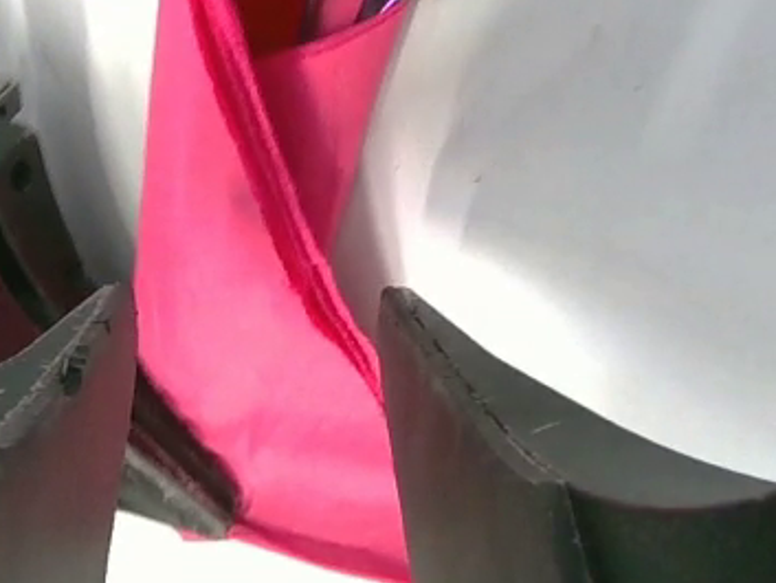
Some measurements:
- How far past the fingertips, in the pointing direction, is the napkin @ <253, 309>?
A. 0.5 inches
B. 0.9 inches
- B
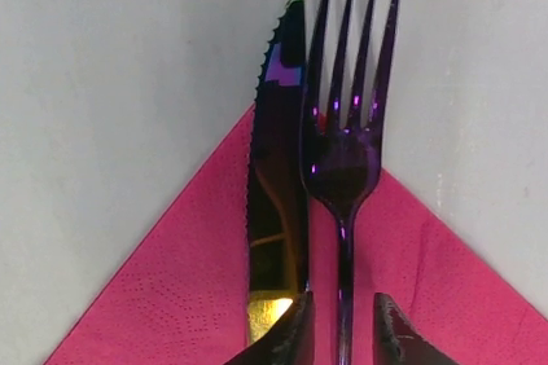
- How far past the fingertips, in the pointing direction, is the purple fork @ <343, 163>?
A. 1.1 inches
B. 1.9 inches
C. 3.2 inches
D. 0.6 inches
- A
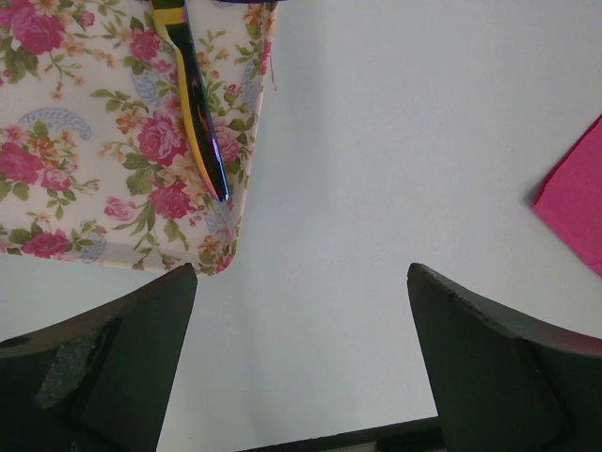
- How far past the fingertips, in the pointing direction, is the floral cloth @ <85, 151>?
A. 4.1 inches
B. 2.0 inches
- A
